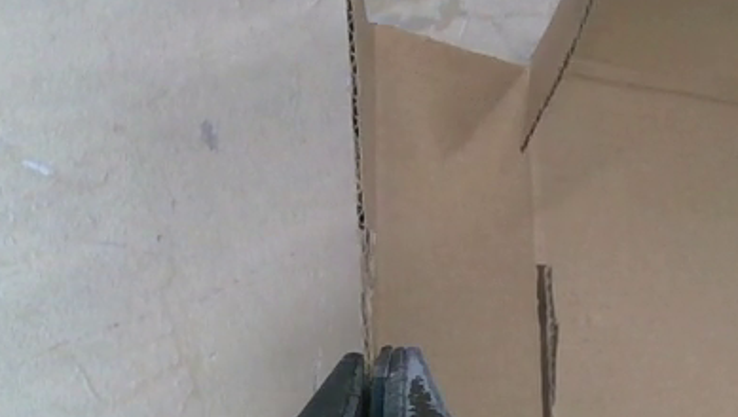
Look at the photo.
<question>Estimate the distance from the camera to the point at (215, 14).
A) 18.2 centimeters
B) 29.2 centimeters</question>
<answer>B)</answer>
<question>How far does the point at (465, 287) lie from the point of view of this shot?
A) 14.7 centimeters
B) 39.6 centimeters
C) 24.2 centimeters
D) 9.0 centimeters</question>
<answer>C)</answer>
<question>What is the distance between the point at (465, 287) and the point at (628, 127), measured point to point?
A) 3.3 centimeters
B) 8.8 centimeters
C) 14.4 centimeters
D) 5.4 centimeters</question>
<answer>B)</answer>
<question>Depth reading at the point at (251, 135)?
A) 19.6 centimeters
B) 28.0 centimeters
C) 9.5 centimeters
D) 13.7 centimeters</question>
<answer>B)</answer>
